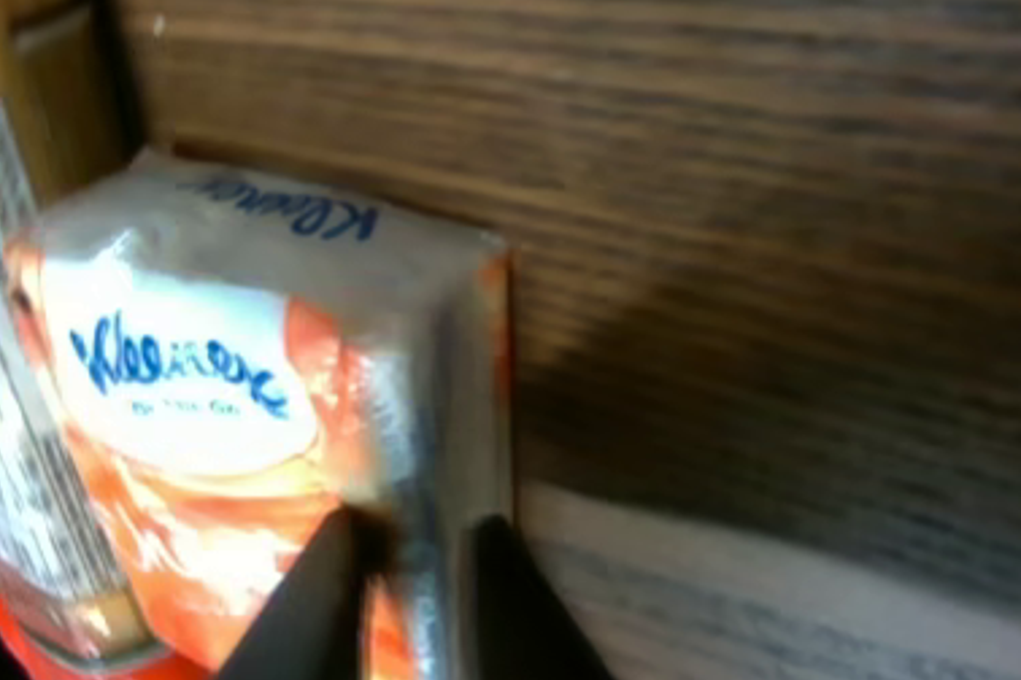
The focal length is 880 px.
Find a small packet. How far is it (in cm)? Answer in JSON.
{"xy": [263, 317], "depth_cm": 8.2}
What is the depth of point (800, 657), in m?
0.09
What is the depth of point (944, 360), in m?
0.07
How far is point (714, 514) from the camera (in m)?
0.09
